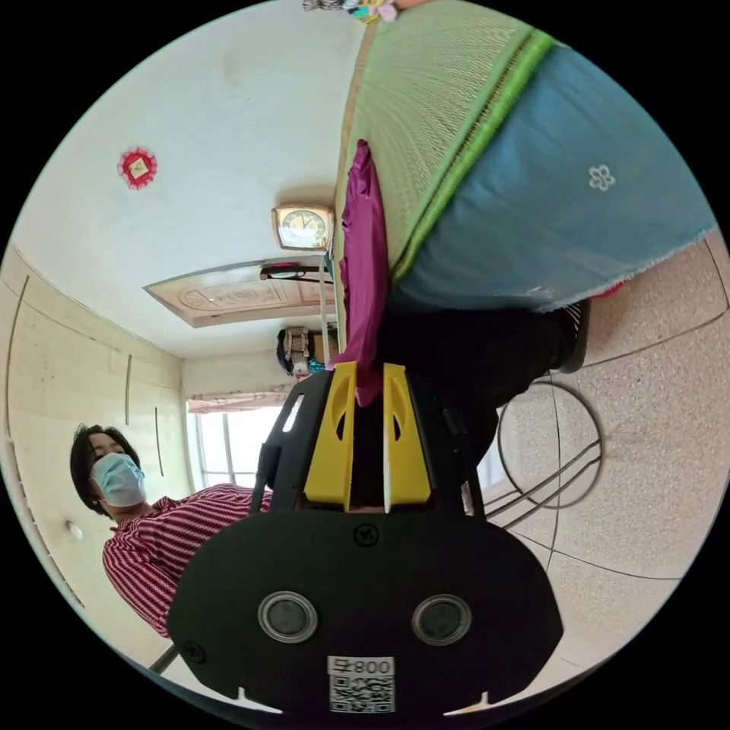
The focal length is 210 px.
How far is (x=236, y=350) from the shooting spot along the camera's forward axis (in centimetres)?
321.5

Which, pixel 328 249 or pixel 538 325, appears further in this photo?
pixel 328 249

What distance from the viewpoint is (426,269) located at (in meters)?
0.225

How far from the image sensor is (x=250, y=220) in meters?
1.054

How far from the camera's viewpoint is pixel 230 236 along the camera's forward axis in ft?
3.710

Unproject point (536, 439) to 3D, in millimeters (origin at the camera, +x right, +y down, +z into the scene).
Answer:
(598, 244, 591)

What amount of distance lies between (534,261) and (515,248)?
38 millimetres

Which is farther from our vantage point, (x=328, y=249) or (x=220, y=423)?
(x=220, y=423)

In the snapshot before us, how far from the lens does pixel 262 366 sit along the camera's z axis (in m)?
3.322

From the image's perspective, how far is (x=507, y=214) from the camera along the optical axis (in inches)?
4.86

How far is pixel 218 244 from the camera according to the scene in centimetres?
116.7

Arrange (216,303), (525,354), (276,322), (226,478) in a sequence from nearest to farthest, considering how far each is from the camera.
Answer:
(525,354) → (216,303) → (276,322) → (226,478)

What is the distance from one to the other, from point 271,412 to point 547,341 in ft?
12.174

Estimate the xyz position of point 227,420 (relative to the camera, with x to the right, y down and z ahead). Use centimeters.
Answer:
(-248.6, 89.1, 326.7)

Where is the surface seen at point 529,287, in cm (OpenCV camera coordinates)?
(21.3, -10.9, 22.0)

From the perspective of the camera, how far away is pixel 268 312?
2.414 meters

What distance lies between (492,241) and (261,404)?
356.2cm

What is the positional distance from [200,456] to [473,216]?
4.645 metres

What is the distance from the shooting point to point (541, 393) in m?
0.571

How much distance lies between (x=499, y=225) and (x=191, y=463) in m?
4.605

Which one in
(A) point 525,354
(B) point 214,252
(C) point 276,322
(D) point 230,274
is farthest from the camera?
(C) point 276,322

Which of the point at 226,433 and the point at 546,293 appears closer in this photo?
the point at 546,293

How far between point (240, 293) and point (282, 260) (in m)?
0.730
